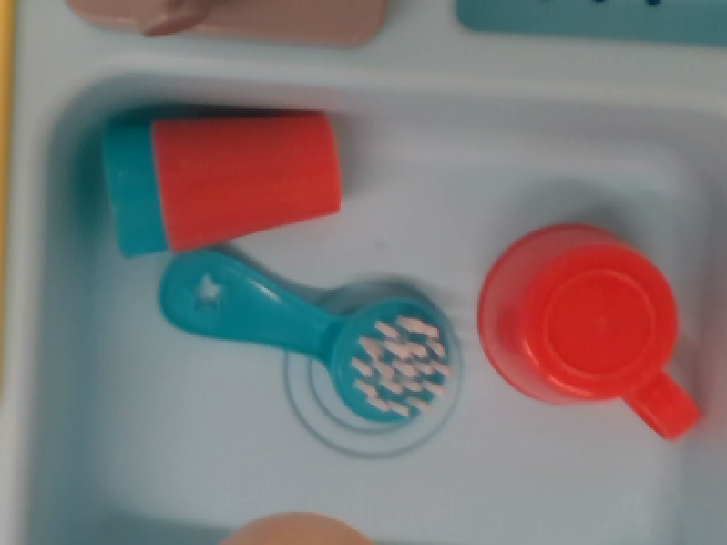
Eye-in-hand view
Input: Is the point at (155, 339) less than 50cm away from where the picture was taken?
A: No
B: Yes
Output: B: Yes
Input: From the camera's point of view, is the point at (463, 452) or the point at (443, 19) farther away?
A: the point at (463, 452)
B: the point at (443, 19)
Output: A: the point at (463, 452)
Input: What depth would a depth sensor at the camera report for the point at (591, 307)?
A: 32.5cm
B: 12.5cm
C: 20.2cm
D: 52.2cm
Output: A: 32.5cm
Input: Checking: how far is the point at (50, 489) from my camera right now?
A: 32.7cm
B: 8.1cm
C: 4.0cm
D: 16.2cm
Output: A: 32.7cm
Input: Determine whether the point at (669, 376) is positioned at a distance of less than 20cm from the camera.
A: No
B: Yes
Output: A: No
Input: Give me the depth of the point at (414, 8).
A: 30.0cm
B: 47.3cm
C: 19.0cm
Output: A: 30.0cm
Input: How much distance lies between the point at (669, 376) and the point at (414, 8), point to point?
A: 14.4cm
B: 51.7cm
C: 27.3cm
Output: A: 14.4cm
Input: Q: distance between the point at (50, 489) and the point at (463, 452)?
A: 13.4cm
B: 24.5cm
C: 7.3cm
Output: A: 13.4cm
